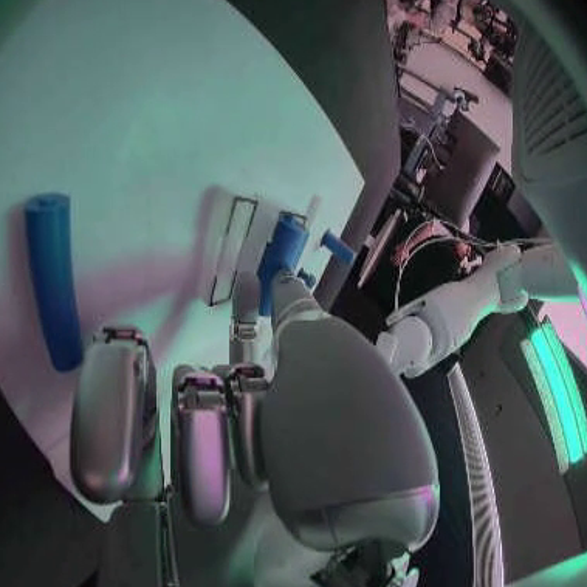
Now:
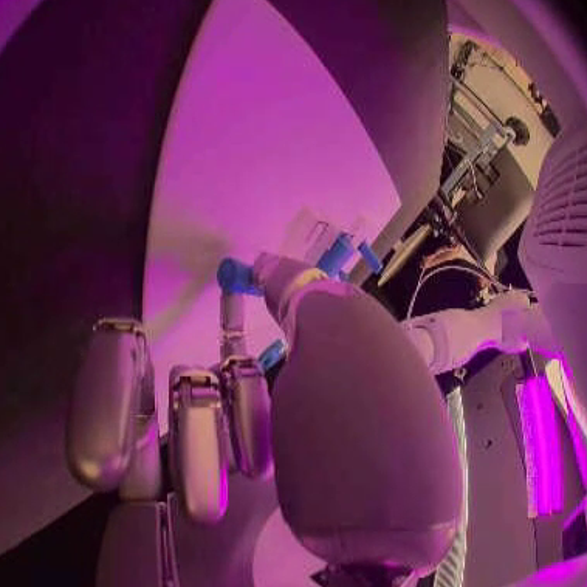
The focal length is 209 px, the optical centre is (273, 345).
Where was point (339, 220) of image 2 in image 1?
[283, 204]
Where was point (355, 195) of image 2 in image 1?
[297, 165]
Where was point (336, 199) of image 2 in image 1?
[267, 170]
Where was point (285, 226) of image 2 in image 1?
[190, 223]
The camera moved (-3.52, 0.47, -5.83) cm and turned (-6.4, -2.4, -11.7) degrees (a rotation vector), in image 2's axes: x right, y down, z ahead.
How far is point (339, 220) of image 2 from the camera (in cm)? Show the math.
Match in image 1: (283, 204)
Lens distortion: too large to triangulate
Depth by eye: about 19.2 cm
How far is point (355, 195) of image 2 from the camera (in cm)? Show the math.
Match in image 1: (297, 165)
Lens distortion: too large to triangulate
Depth by eye: about 17.4 cm
